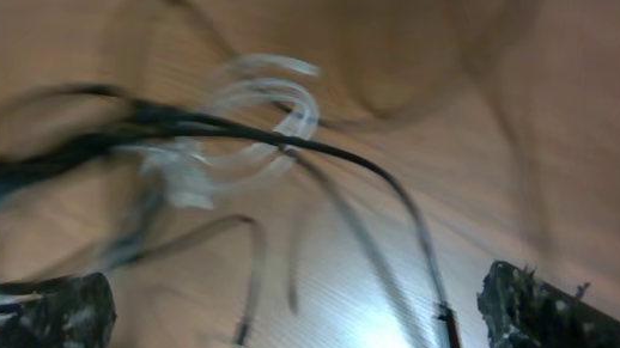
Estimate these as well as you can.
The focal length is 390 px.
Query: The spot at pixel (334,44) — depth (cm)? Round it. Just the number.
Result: 38
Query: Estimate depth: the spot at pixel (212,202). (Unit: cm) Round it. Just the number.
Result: 46
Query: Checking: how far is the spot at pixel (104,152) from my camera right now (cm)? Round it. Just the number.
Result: 60
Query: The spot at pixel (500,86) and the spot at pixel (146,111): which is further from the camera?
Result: spot at pixel (146,111)
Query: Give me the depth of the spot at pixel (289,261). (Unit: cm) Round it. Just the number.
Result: 40
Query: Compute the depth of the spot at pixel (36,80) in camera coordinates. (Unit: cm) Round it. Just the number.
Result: 75
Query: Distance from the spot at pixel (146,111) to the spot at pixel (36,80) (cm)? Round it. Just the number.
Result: 40
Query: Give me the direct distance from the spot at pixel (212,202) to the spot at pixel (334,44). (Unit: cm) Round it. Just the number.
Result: 23
